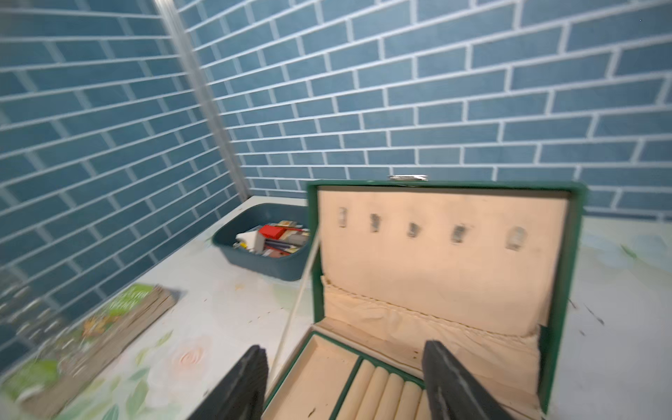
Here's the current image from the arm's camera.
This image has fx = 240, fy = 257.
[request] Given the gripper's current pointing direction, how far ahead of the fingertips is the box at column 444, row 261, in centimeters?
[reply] Approximately 13.0 centimeters.
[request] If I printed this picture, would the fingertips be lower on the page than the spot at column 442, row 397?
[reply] No.
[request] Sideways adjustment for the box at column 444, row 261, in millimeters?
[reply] It comes to 103 millimeters to the right.
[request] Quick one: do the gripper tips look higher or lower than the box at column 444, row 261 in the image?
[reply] In the image, the gripper tips appear lower than the box at column 444, row 261.
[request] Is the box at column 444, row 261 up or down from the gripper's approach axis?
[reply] Move the gripper down.
